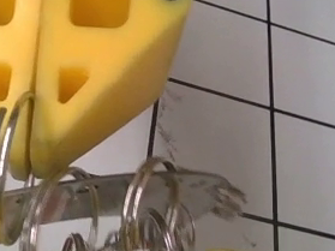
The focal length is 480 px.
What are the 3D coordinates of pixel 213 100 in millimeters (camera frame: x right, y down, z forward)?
(36, -21, 391)

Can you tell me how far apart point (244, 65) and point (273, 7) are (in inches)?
3.55

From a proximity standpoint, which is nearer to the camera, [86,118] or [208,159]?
[86,118]

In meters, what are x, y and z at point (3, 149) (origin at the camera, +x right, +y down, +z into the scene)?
(-0.026, 0.004, 0.072)

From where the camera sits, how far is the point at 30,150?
7.6 cm

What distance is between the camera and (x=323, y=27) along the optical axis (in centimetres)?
48.6

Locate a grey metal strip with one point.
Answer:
(109, 191)

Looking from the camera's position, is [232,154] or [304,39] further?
[304,39]

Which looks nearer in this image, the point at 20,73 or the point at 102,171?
the point at 20,73

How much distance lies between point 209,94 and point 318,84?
114 mm

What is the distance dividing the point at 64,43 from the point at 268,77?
366 mm

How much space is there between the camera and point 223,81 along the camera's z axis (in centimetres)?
40.5

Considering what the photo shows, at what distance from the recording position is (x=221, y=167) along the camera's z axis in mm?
363

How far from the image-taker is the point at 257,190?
36.4cm

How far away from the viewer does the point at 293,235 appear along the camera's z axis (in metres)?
0.356

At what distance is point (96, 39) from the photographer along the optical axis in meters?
0.076

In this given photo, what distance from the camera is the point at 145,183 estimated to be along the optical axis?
0.098 m

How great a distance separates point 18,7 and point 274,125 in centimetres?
34.5
